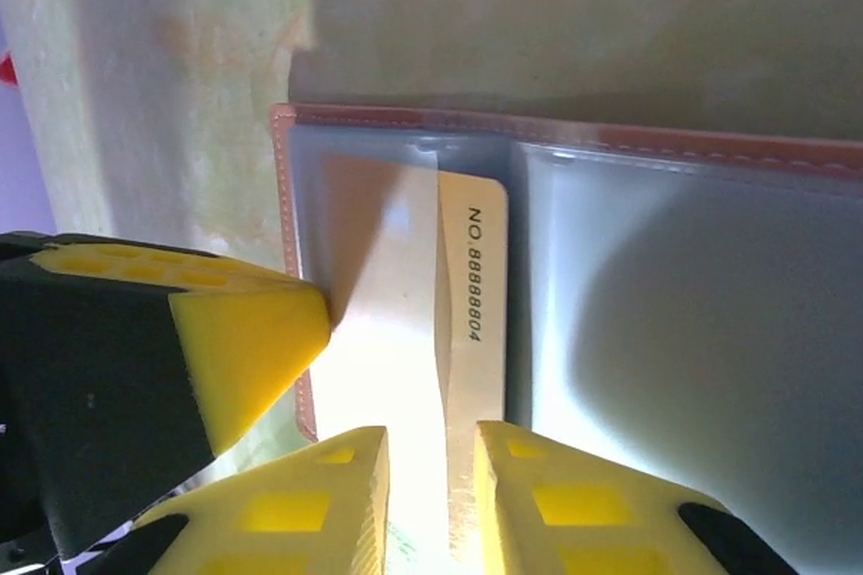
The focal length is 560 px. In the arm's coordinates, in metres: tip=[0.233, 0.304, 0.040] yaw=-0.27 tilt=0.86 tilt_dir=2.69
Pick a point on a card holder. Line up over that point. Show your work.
Card holder: at (693, 320)
Where the gripper would land: (520, 397)
Error right in the picture ≈ 0.029 m
Error up in the picture ≈ 0.026 m
Picture right, in the arm's axes = (cos(yaw), sin(yaw)) = (cos(-0.27), sin(-0.27)) = (0.964, -0.267)
Picture up, in the arm's axes = (-sin(yaw), cos(yaw)) = (0.267, 0.964)
Move = error right · picture right + error up · picture up = 0.029 · (0.964, -0.267) + 0.026 · (0.267, 0.964) = (0.035, 0.017) m
Target = tip + move = (0.233, 0.304) + (0.035, 0.017) = (0.268, 0.321) m
Distance to move = √(0.035² + 0.017²) = 0.039 m
Lined up before moving (within 0.02 m)? 0.039 ≥ 0.02, so no
